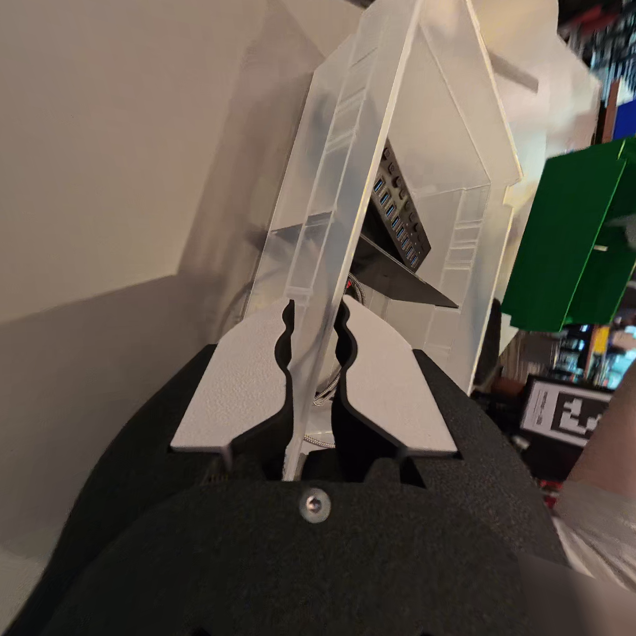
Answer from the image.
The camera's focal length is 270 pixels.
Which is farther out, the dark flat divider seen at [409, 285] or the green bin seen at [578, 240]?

the green bin

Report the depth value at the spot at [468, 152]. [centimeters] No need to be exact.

25 cm

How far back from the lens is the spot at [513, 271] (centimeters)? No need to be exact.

49 cm

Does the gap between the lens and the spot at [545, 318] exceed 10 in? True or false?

true

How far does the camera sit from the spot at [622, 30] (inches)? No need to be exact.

154 in

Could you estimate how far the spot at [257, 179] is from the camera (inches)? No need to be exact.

7 in

